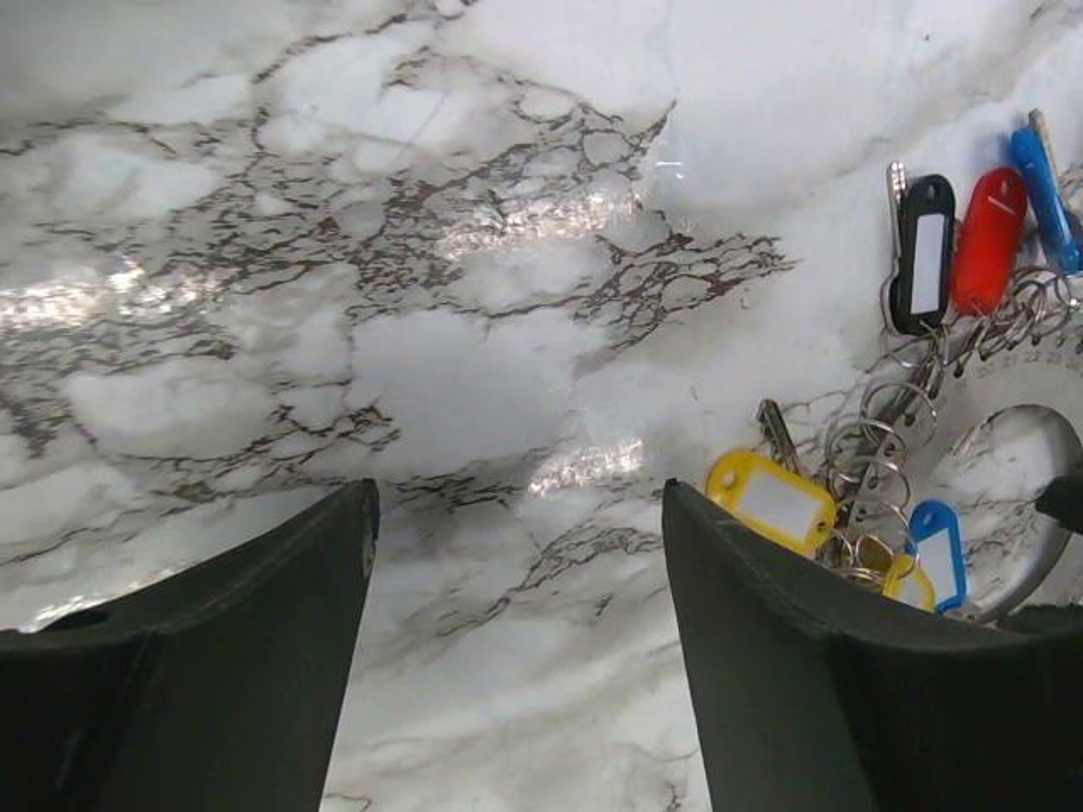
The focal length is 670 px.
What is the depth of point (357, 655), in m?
0.17
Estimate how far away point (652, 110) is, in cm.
17.0
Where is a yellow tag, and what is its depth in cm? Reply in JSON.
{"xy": [787, 508], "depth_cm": 20.5}
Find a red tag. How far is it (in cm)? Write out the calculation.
Location: (990, 235)
Edges: (971, 313), (1007, 167)
Size in the image = sqrt((1007 - 971)**2 + (313 - 167)**2) = 150 px
Real size ~ 4.8 cm
Distance = focal length * real size / size in the image = 670 * 4.8 / 150 = 21.4 cm
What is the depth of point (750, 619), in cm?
8.6
